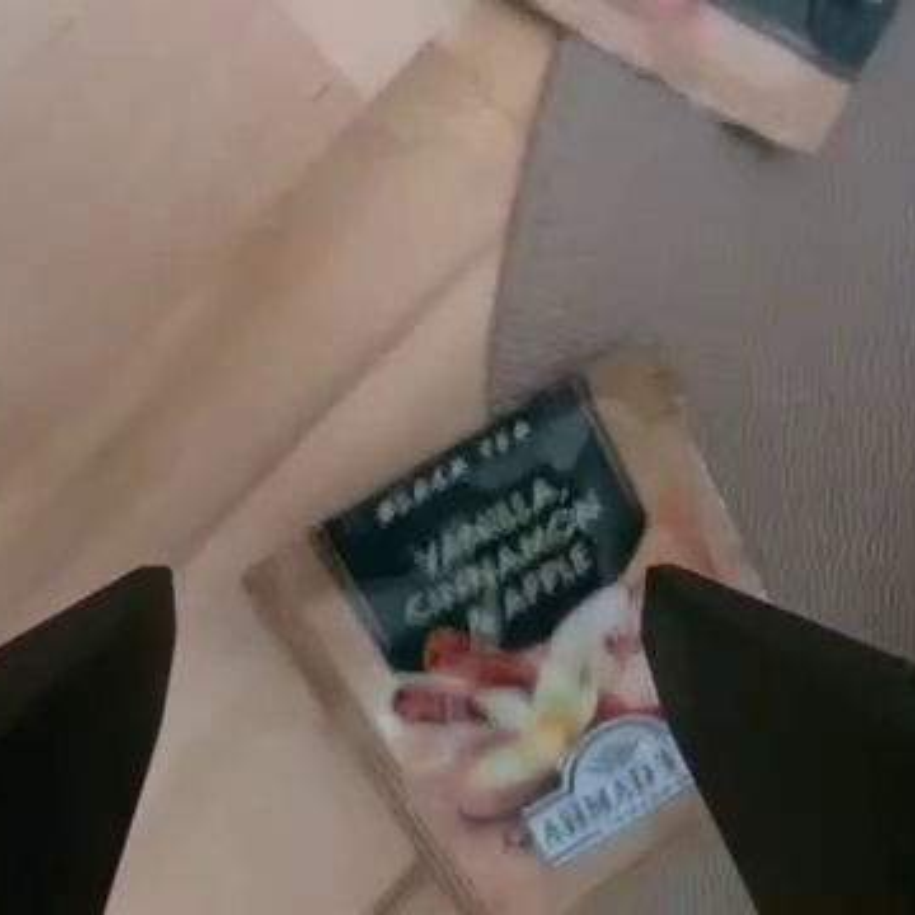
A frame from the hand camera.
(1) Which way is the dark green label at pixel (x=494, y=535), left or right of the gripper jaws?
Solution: Right.
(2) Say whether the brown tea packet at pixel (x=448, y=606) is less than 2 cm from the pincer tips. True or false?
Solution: True.
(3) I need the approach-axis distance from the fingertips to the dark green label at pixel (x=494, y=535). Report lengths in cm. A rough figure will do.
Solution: 1 cm.
